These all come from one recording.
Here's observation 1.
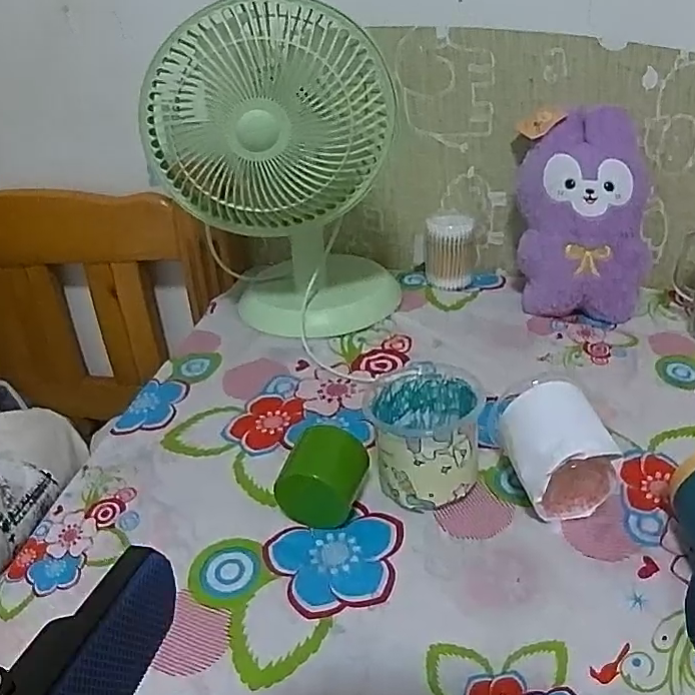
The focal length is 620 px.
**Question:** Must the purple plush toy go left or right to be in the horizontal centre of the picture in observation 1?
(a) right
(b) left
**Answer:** (b)

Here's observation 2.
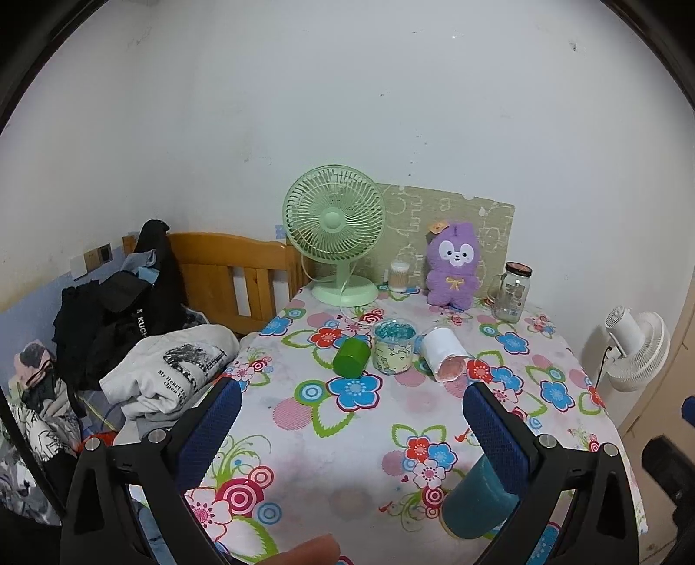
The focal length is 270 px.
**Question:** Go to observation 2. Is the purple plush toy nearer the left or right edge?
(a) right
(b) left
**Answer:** (a)

